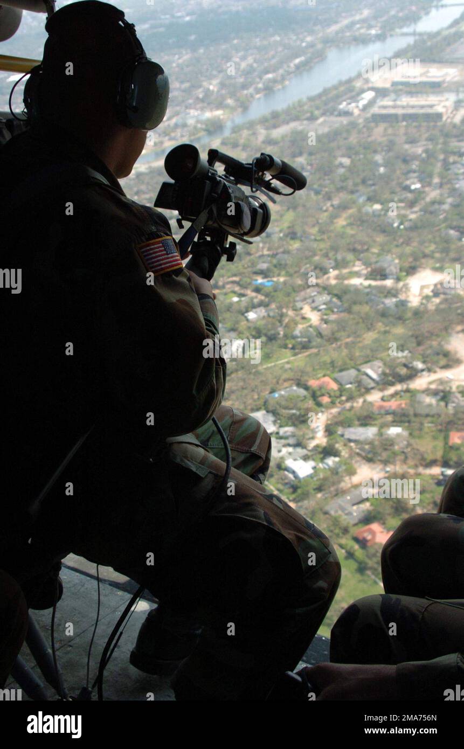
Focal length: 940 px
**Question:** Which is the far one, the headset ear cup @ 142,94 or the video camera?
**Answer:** The video camera

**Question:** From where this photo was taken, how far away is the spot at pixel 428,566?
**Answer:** 1.77 meters

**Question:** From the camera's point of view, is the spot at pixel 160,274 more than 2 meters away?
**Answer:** No

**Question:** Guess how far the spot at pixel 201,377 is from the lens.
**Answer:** 1.62 meters

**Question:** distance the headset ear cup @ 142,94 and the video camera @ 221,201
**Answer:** 0.34 meters

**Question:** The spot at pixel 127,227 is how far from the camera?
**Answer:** 1.55 meters

